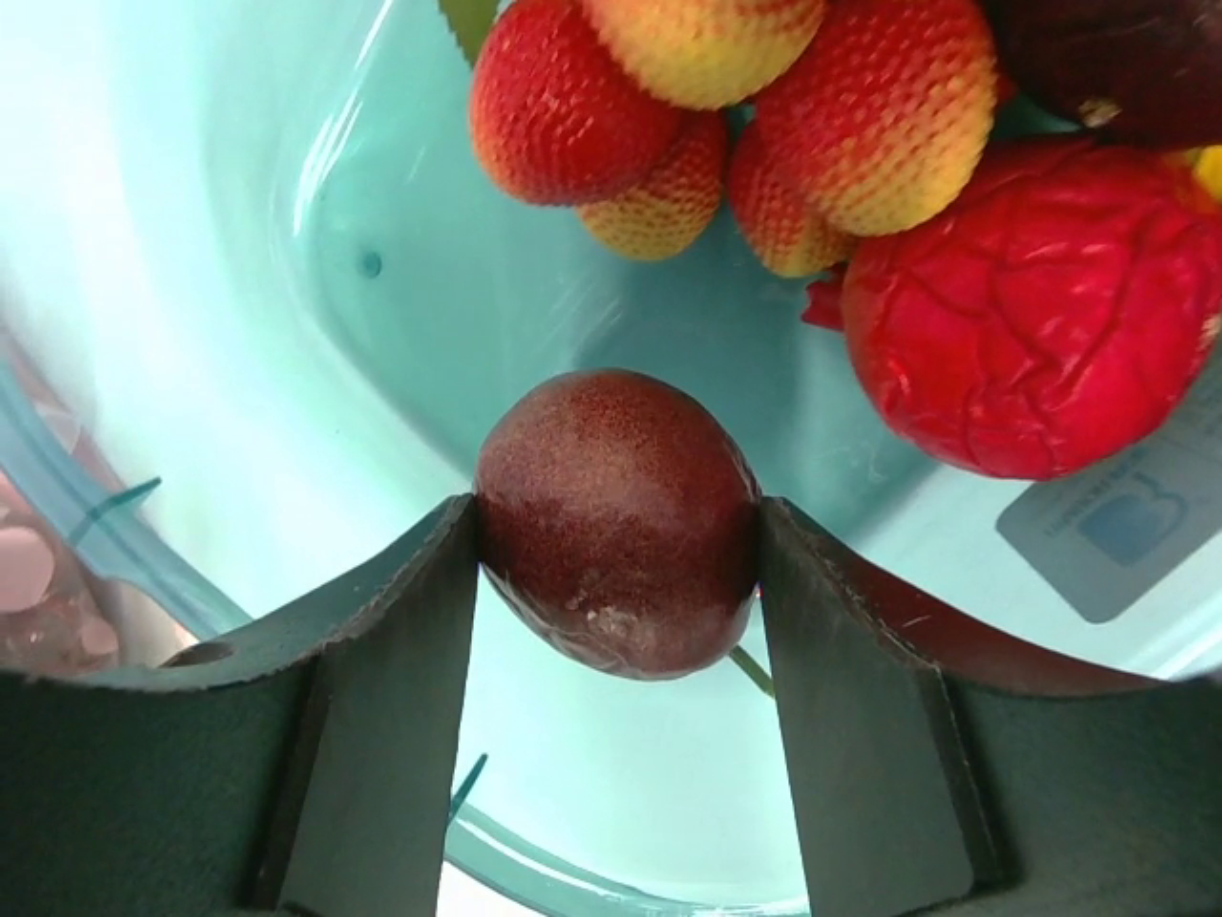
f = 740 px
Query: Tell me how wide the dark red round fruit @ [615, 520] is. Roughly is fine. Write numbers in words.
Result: five centimetres
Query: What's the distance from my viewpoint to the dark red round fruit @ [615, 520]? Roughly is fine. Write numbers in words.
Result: thirteen centimetres
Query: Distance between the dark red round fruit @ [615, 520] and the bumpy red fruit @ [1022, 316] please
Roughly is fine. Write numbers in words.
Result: seven centimetres
